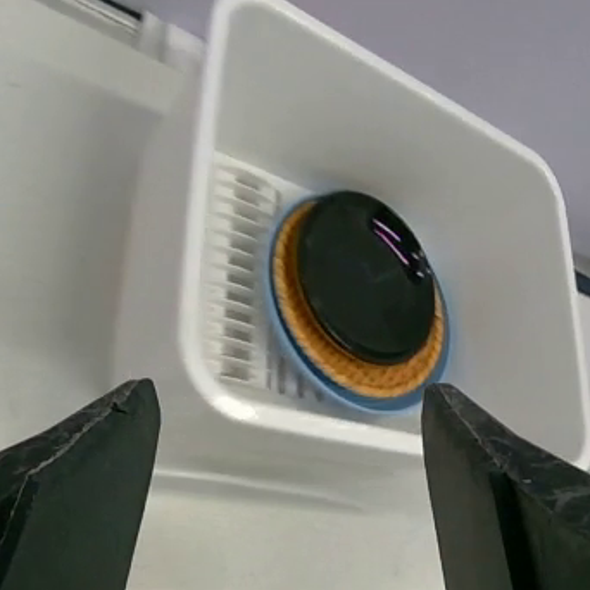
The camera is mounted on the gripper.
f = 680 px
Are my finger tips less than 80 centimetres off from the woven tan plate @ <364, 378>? yes
